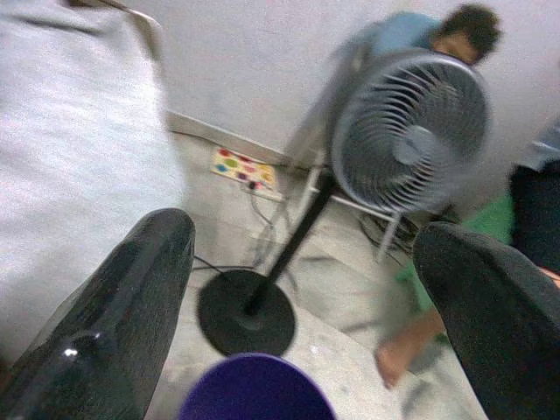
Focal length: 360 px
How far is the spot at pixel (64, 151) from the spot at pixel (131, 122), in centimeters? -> 4.9cm
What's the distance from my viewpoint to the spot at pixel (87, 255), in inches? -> 6.3in
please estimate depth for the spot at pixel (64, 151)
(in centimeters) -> 16.1cm
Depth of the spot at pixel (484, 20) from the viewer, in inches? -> 41.4in
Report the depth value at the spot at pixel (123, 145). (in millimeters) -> 190mm
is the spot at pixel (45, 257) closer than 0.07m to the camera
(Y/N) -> N
